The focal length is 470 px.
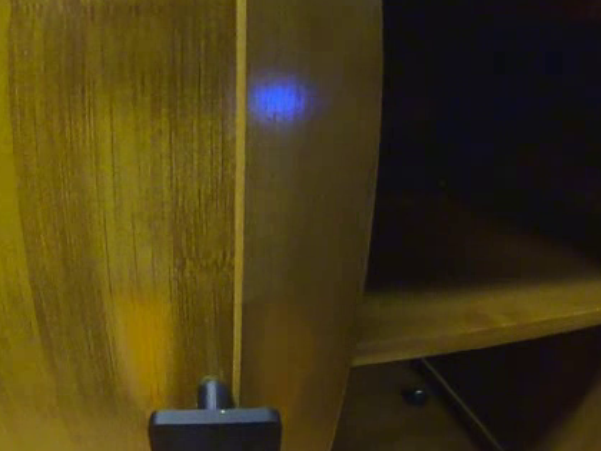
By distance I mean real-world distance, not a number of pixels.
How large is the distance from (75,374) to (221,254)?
2.27 inches

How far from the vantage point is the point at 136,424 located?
4.68 inches

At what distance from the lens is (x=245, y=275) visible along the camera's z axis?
11.0 centimetres

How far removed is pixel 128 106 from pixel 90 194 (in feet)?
0.078

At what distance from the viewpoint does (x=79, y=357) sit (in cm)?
10.7

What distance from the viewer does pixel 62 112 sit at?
0.087m

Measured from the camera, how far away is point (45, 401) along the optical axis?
0.360 ft

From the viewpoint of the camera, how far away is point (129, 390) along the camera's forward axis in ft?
0.374

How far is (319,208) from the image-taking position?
108 mm

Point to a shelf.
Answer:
(505, 307)

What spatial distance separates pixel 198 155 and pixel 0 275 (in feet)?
0.198

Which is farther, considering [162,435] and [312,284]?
[312,284]

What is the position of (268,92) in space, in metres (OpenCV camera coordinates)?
(-0.006, -0.033, 0.096)

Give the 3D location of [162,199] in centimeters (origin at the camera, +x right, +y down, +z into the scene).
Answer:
(-3.1, -0.7, 9.9)

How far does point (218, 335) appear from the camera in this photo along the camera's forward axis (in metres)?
0.114

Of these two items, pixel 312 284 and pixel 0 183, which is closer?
pixel 0 183

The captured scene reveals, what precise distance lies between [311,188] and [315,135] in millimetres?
14
